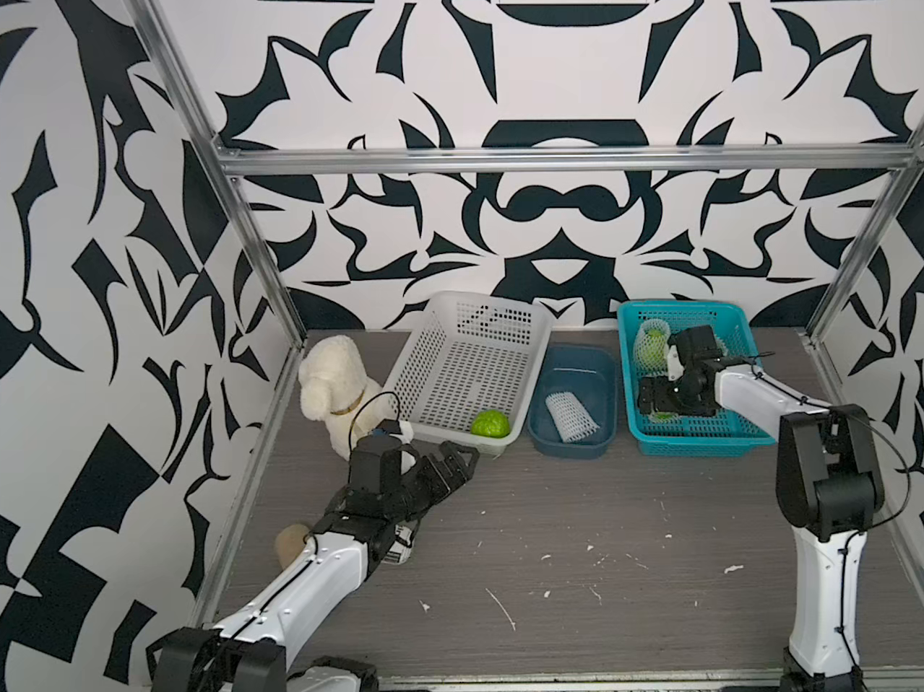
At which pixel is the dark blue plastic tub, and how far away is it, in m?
(591, 372), 1.153 m
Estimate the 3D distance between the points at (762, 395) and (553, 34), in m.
0.605
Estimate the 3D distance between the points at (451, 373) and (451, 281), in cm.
19.7
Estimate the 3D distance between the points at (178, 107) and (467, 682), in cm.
98.7
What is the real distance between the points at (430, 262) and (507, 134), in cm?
31.1
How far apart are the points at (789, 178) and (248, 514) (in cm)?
115.3
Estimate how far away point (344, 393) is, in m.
0.899
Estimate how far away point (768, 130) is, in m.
0.930
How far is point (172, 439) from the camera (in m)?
0.869
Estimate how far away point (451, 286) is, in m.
1.171
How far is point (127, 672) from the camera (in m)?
0.756
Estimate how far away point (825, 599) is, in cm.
62.3
